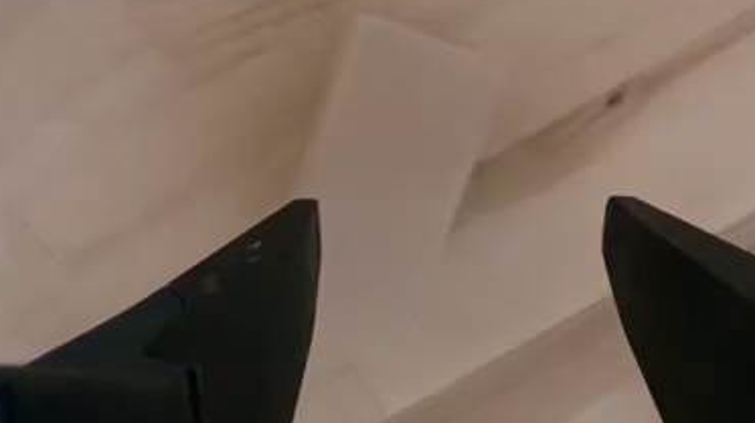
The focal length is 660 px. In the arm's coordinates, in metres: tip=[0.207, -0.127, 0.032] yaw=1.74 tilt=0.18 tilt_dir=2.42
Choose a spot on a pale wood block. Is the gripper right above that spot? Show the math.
Pale wood block: pixel (391, 142)
Going straight down, the gripper lands at: (413, 157)
Offset right in the picture ≈ -0.005 m
Offset up in the picture ≈ 0.003 m
Picture right, in the arm's axes = (cos(yaw), sin(yaw)) = (cos(1.74), sin(1.74)) = (-0.168, 0.986)
Picture up, in the arm's axes = (-sin(yaw), cos(yaw)) = (-0.986, -0.168)
Move = offset right × picture right + offset up × picture up = -0.005 × (-0.168, 0.986) + 0.003 × (-0.986, -0.168) = (-0.002, -0.005) m
Goal = tip + move = (0.207, -0.127) + (-0.002, -0.005) = (0.205, -0.132) m
Distance to move = √((-0.002)² + (-0.005)²) = 0.005 m
Lined up (within 0.02 m)? 0.005 < 0.02, so yes
